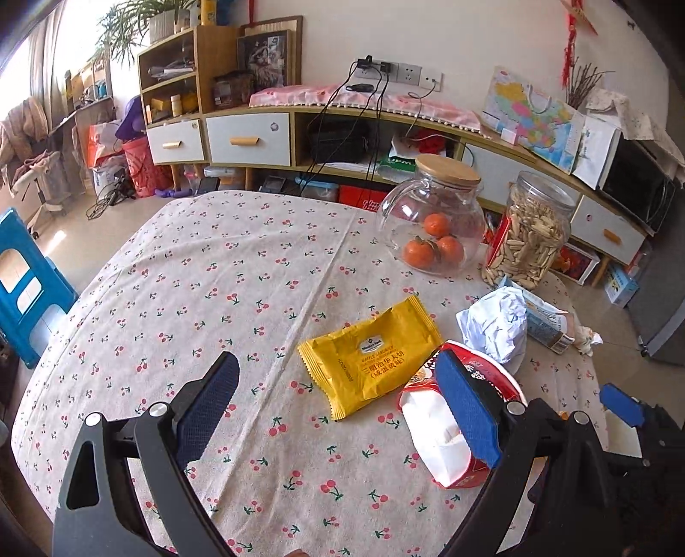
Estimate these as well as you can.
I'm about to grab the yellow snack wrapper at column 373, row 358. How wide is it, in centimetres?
6.9
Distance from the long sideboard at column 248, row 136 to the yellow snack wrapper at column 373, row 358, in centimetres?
90.5
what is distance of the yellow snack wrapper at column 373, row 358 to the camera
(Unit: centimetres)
23.2
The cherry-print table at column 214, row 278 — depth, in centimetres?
29.9
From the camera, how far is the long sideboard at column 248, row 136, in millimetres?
812
